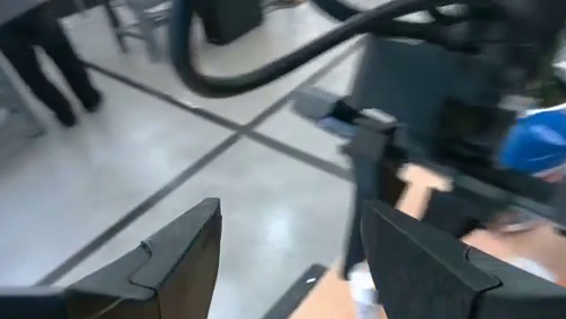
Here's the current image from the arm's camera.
| point column 265, row 63 vs point column 272, row 233 depth delta | 4.5 feet |
| farther object (point column 427, row 111 | point column 177, row 168) | Point column 177, row 168 |
| point column 101, row 167 depth (from camera) | 7.0 feet |
| farther one between point column 427, row 86 and point column 179, row 192 | Point column 179, row 192 |
| Distance (point column 177, row 168, point column 272, row 233) | 2.5 feet |
